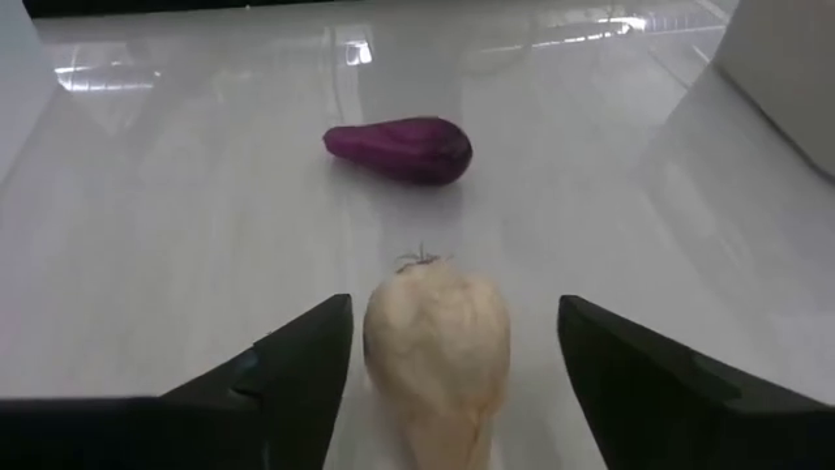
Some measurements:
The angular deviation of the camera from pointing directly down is 38 deg.
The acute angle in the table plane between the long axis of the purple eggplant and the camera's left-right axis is 6 deg.
